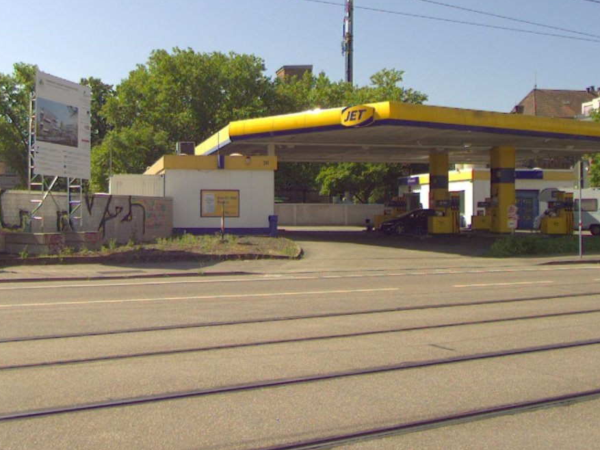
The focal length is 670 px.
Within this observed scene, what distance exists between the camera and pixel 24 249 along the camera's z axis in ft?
59.7

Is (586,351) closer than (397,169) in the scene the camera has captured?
Yes

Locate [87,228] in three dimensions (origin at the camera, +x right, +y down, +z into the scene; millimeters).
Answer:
(-6838, 124, 21000)

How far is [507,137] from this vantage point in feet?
123

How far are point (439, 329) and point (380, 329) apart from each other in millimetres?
775

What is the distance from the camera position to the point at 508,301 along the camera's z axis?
38.4ft

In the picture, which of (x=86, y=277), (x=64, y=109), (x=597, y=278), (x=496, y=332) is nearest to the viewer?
(x=496, y=332)

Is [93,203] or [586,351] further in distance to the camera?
[93,203]

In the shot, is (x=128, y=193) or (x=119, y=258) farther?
(x=128, y=193)

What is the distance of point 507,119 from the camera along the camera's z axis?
103 feet

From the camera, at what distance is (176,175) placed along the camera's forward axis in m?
30.3

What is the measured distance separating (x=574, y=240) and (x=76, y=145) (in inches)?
810

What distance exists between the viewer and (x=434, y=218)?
37.5m

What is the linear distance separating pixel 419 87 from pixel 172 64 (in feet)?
89.9

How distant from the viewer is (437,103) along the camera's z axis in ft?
95.4

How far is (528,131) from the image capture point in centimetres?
3503

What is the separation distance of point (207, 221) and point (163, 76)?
43211mm

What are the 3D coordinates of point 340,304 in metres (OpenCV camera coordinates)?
(0.58, 1.18, 10.79)

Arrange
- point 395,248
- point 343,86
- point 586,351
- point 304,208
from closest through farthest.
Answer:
point 586,351, point 395,248, point 304,208, point 343,86

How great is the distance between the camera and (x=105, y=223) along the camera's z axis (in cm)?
2461

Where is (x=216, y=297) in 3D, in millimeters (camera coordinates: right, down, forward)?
(-1366, 1142, 10951)

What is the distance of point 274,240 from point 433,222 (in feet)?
49.5

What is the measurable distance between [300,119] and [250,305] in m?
20.5
